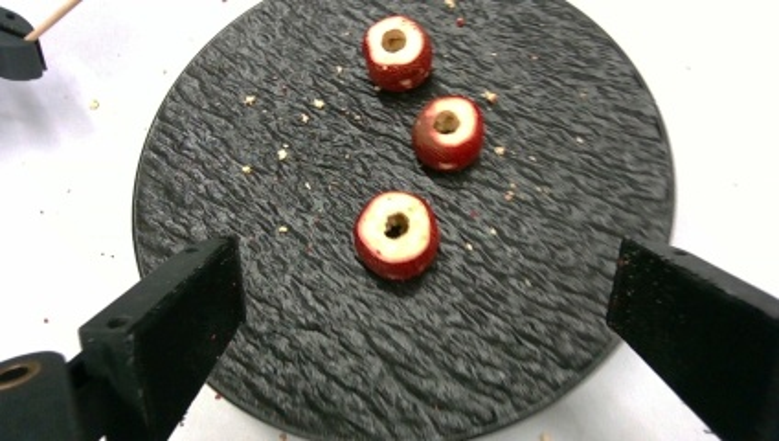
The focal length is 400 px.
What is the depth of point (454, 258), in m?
0.15
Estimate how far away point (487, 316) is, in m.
0.14
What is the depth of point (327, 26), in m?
0.19
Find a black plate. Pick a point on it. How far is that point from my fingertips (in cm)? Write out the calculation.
Where the fingertips would meet: pixel (420, 243), depth ~ 11.2 cm
Black plate: pixel (552, 350), depth ~ 12.7 cm
Forward = object depth - fingertip depth = 12.7 - 11.2 = 1.5 cm
Right of the fingertips ~ 4.3 cm
Down from the fingertips ~ 3.5 cm
Total distance = sqrt(forward**2 + right**2 + down**2) = sqrt(1.5**2 + 4.3**2 + 3.5**2) = 5.7 cm
